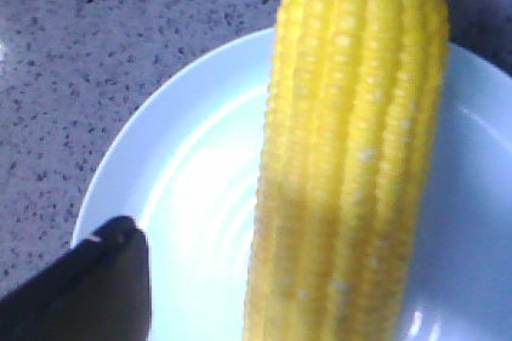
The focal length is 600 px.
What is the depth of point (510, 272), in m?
0.193
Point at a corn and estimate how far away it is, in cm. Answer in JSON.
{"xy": [360, 50], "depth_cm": 14.7}
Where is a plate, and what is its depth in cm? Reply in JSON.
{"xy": [177, 171], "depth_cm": 21.8}
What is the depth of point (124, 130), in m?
0.209
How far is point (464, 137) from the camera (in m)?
0.197
